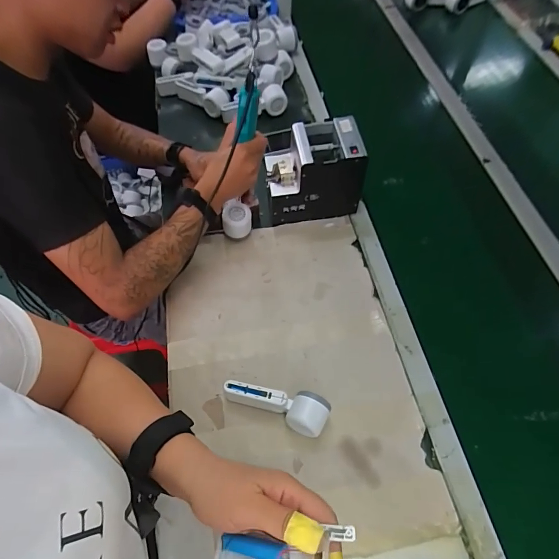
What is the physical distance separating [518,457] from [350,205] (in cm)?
53.6

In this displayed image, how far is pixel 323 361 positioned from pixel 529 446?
335 millimetres

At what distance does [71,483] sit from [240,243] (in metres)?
0.63

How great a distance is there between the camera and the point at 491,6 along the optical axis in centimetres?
131.7

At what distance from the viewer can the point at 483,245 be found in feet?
2.51

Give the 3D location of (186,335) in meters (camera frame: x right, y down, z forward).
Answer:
(-0.169, 0.105, 0.669)

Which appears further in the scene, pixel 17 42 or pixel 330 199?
pixel 330 199

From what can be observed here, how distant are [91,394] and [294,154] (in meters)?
0.62

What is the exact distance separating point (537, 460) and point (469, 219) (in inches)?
17.51

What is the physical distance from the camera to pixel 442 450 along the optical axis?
565mm

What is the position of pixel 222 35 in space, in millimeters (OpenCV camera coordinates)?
(-155, -620, 1098)

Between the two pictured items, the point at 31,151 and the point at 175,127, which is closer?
the point at 31,151

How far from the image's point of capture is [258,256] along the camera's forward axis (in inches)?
30.89

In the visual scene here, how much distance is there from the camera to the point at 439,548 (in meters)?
0.48

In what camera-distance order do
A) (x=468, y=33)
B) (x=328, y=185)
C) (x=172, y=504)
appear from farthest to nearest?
(x=468, y=33), (x=328, y=185), (x=172, y=504)

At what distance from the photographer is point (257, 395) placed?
57.6 centimetres

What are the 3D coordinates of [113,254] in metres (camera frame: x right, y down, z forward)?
(-0.263, -0.035, 0.595)

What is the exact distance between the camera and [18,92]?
0.54 metres

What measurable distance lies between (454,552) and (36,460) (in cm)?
54.4

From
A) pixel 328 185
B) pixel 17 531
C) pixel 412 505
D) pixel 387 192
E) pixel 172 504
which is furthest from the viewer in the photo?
pixel 387 192

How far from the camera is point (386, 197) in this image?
2.845ft

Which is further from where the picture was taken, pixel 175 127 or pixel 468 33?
pixel 468 33

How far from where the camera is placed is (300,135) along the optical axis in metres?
0.78
